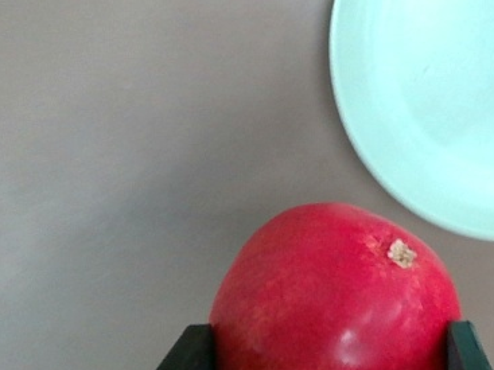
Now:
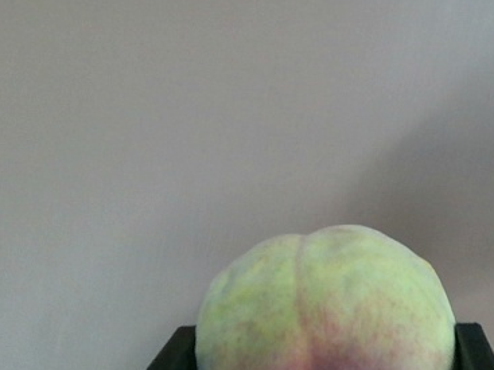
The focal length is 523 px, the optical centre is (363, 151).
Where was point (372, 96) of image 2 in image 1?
[143, 350]
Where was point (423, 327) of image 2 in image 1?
moved
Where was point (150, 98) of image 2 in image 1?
out of view
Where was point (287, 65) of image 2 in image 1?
[78, 334]
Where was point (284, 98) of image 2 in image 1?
[80, 354]
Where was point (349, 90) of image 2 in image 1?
[126, 347]
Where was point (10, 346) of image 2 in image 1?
out of view
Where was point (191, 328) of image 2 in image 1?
on the gripper
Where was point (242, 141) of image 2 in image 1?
out of view
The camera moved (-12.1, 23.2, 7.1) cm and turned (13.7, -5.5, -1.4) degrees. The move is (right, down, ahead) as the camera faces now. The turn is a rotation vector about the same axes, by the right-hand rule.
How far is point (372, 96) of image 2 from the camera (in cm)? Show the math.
Match in image 1: (143, 350)
Lens distortion: small
With the camera's turn undone = (143, 350) rotated by (-13.7, 5.5, 1.4) degrees = (169, 494)
Disparity in y = 494 - 96 = 398 px
Pixels from centre = 494 - 151 = 343 px
Depth = (focal length * move down - pixels from centre * move ahead) / disparity = (523 * 23.2 - 343 * 7.1) / 398 = (12133.6 - 2435.3) / 398 = 9698.3 / 398 = 24.4 cm
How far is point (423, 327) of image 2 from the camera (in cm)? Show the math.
Match in image 1: it moved, so can't triangulate
Depth by eye: about 12.9 cm
